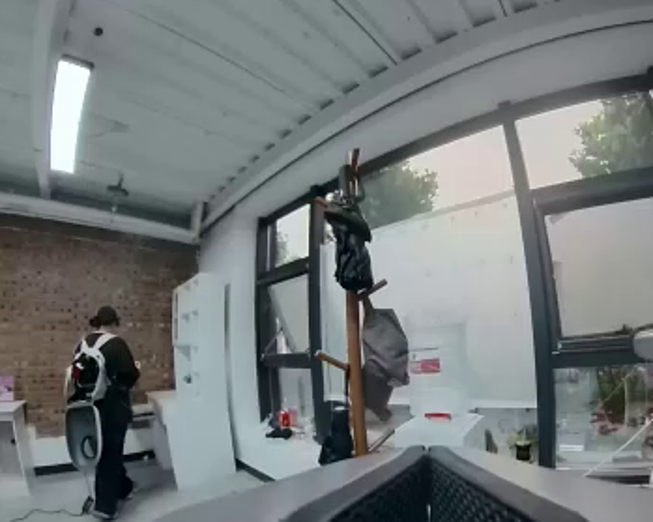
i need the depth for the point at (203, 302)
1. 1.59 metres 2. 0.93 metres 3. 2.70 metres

3

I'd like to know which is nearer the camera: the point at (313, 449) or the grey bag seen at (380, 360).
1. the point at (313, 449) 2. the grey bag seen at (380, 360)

2

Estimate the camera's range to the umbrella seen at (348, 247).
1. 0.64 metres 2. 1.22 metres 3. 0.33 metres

1

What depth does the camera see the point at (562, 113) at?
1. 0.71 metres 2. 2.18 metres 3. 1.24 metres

3

